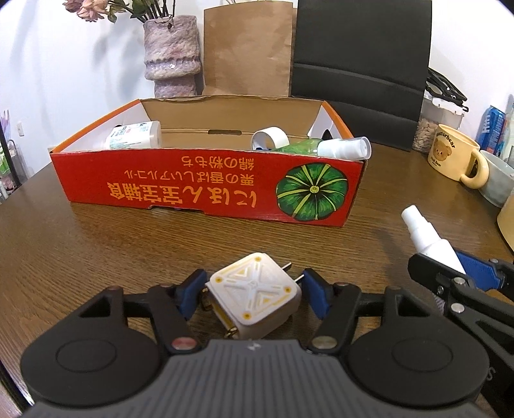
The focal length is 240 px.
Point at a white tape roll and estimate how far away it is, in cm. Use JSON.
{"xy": [270, 138], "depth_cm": 28.6}
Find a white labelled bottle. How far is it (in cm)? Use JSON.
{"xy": [135, 135], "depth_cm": 24.4}
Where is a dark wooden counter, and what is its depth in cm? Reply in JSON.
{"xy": [106, 244], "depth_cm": 19.1}
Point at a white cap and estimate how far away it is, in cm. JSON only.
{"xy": [341, 148], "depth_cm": 17.3}
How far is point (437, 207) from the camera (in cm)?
25.1
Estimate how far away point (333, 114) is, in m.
0.283
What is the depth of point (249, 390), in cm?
4.2
